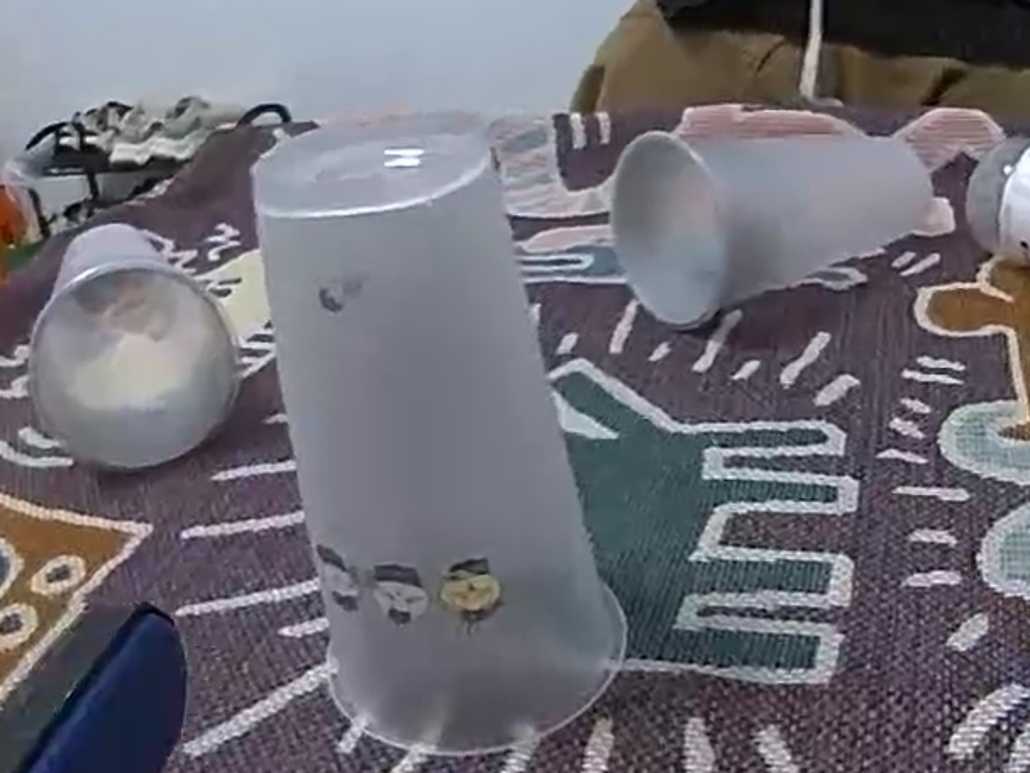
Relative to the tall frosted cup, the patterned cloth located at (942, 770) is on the right in the image.
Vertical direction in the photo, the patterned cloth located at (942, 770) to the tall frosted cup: up.
